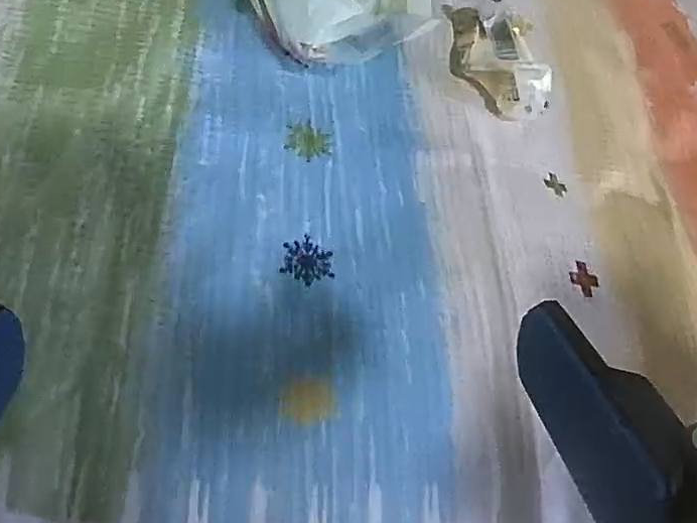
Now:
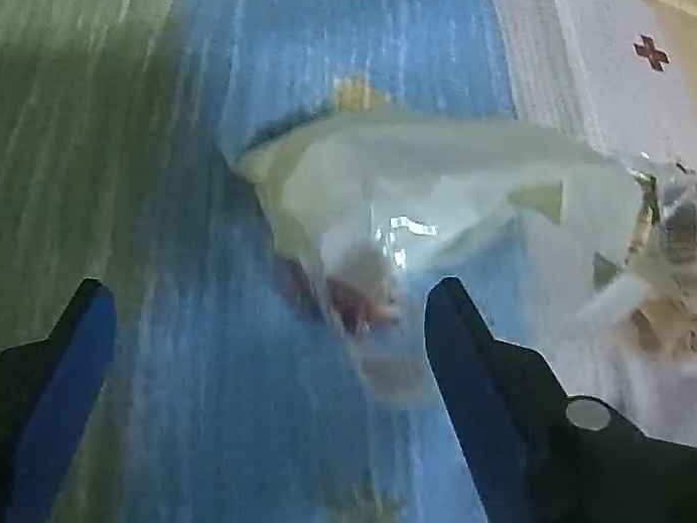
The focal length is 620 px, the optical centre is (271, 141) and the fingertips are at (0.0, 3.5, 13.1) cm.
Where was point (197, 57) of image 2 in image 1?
out of view
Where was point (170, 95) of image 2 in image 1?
out of view
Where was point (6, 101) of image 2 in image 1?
out of view
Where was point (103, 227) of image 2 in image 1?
[179, 8]
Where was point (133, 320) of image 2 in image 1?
[193, 46]
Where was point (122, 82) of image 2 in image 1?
out of view
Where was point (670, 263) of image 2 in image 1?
[497, 58]
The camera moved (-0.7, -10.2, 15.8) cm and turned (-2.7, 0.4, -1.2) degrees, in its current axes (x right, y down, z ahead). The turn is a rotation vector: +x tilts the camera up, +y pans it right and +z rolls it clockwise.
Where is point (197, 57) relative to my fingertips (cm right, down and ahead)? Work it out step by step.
Match in image 1: out of view, so can't triangulate
Depth by eye ≈ 18.0 cm
Right of the camera = (x - centre x) · depth / focal length = (197 - 271) · 18.0 / 620 = -2.1 cm
Down from the camera = (y - centre y) · depth / focal length = (57 - 141) · 18.0 / 620 = -2.4 cm
From the fingertips = (right, down, depth) - fingertips = (-2.1, -2.4, 18.0) - (0.0, 3.5, 13.1) = (-2.1, -5.9, 4.9) cm
Between the fingers? no
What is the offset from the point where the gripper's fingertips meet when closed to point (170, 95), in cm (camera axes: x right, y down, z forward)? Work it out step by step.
Match in image 1: out of view, so can't triangulate
Depth by eye ≈ 17.1 cm
Right of the camera = (x - centre x) · depth / focal length = (170 - 271) · 17.1 / 620 = -2.8 cm
Down from the camera = (y - centre y) · depth / focal length = (95 - 141) · 17.1 / 620 = -1.3 cm
From the fingertips = (right, down, depth) - fingertips = (-2.8, -1.3, 17.1) - (0.0, 3.5, 13.1) = (-2.8, -4.8, 4.0) cm
Between the fingers? no
